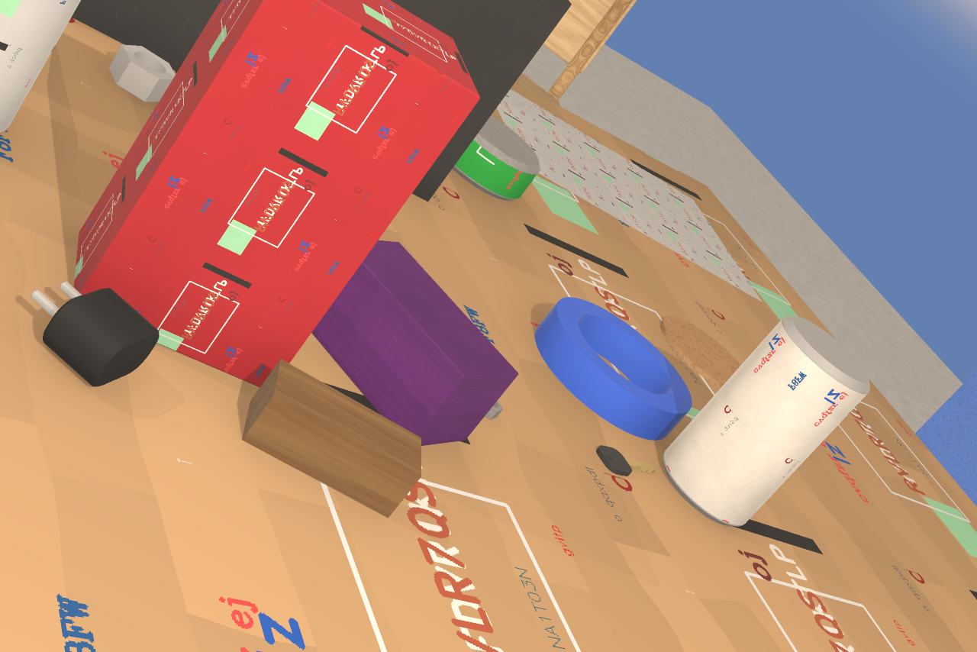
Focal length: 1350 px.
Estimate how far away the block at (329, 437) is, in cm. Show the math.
Actual size: about 8.0 cm
Opposite edges: (254, 395), (414, 485)
Apparent size = sqrt((414 - 254)^2 + (485 - 395)^2) = 184 px
Depth = focal length * actual size / apparent size = 1350 * 8.0 / 184 = 58.7 cm
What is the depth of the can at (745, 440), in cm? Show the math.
Actual size: about 13.1 cm
Opposite edges: (689, 502), (837, 342)
Apparent size = sqrt((837 - 689)^2 + (502 - 342)^2) = 218 px
Depth = focal length * actual size / apparent size = 1350 * 13.1 / 218 = 81.1 cm
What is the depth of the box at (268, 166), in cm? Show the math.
Actual size: about 11.2 cm
Opposite edges: (162, 97), (378, 238)
Apparent size = sqrt((378 - 162)^2 + (238 - 97)^2) = 258 px
Depth = focal length * actual size / apparent size = 1350 * 11.2 / 258 = 58.6 cm
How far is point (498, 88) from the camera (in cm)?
91.6
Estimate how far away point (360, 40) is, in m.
0.535
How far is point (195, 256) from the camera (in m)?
0.573
